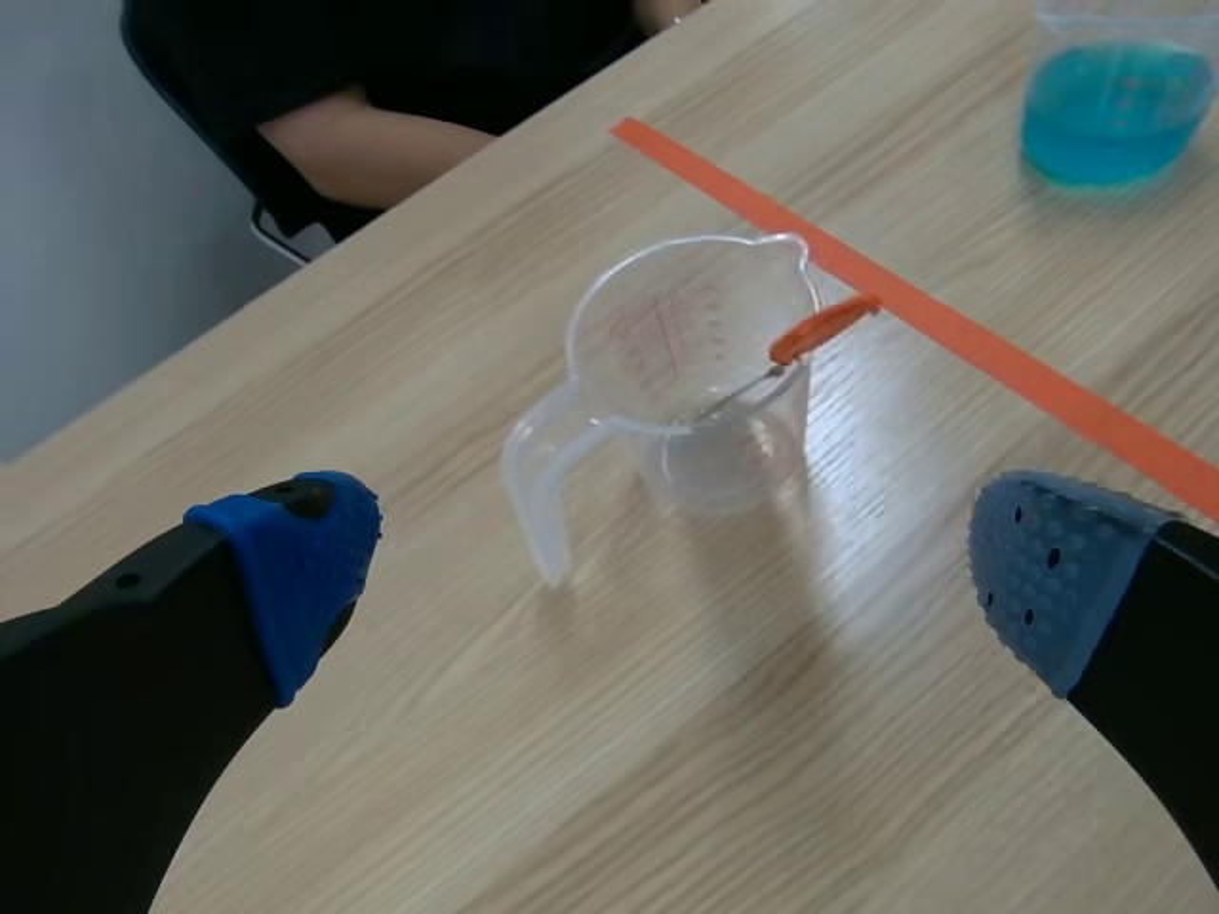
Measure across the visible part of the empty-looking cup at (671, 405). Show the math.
Physical size ≈ 11.1 cm
Opposite edges: (615, 265), (713, 509)
Size in pixels = sqrt((713 - 615)^2 + (509 - 265)^2) = 263 px
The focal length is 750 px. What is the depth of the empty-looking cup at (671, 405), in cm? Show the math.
Distance = focal length * physical size / size in pixels = 750 * 11.1 / 263 = 31.7 cm
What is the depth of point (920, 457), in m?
0.32
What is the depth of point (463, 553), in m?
0.35
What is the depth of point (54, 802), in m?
0.06
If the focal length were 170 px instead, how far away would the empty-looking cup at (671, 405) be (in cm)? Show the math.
Distance = focal length * physical size / size in pixels = 170 * 11.1 / 263 = 7.2 cm
